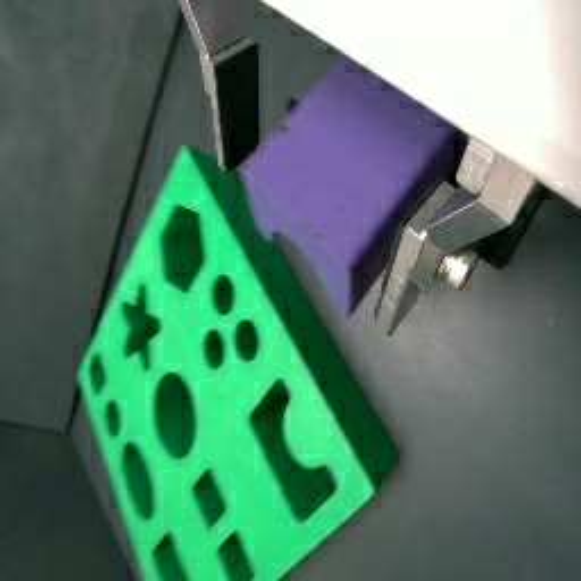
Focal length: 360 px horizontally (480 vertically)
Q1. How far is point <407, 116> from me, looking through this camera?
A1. 14.4 cm.

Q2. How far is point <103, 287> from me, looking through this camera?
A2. 42.0 cm.

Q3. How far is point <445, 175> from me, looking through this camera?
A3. 15.7 cm.

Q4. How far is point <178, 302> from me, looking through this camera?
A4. 28.2 cm.

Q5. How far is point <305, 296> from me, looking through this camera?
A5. 27.3 cm.

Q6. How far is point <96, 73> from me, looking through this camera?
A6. 34.4 cm.

